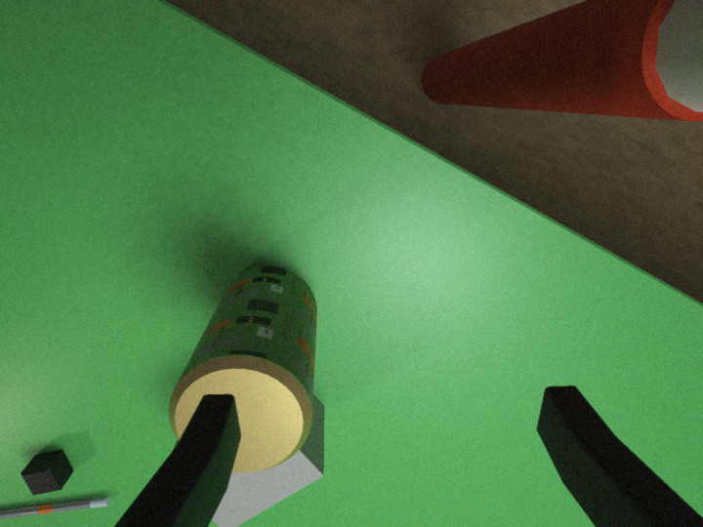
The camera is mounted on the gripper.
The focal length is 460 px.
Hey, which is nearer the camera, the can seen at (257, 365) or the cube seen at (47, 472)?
Closer: the can
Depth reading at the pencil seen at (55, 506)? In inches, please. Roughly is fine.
15 inches or so.
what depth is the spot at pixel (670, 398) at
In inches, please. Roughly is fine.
15 inches from the camera.
